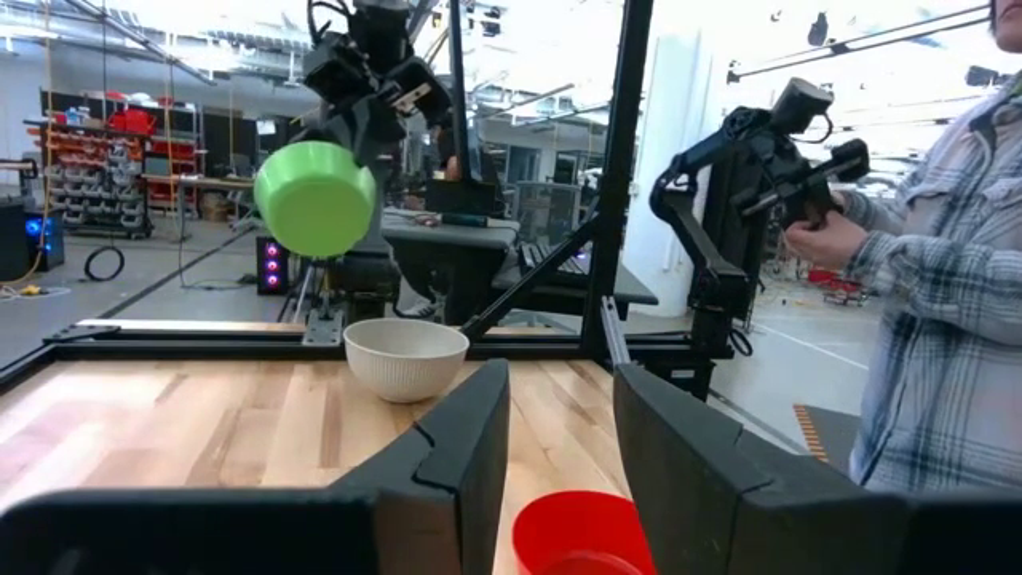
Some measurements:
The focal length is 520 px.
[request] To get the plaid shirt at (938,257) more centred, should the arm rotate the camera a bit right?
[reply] yes
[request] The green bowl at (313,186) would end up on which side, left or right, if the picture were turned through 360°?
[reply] left
